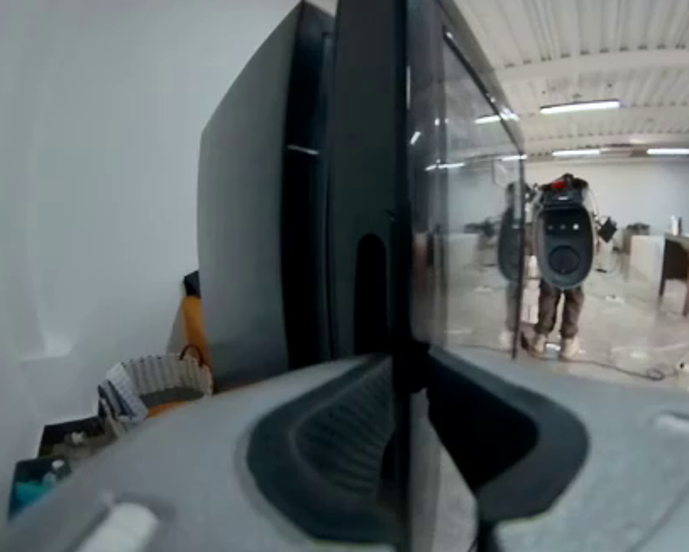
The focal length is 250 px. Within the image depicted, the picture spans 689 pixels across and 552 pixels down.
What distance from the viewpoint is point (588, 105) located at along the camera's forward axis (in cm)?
192.9

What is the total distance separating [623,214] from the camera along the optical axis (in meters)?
3.372

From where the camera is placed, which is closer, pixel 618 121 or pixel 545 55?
pixel 545 55

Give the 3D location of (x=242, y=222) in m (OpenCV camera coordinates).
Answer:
(-0.075, -0.037, 0.183)

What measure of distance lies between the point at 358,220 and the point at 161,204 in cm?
134.1

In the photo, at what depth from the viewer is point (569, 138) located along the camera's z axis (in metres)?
3.456

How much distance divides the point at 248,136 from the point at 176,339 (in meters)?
1.414

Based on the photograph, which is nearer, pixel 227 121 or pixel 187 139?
pixel 227 121

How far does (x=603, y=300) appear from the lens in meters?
1.858

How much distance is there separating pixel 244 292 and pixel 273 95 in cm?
13.6

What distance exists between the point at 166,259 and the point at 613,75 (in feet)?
16.018

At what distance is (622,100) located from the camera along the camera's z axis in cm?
182.6

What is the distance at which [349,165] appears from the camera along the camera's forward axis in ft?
0.365

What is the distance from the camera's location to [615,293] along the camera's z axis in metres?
1.927

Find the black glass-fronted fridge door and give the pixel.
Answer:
(376,134)

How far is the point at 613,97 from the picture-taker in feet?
6.118

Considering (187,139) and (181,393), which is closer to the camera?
(181,393)

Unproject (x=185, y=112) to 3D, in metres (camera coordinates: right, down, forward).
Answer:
(-0.819, -0.743, 1.024)
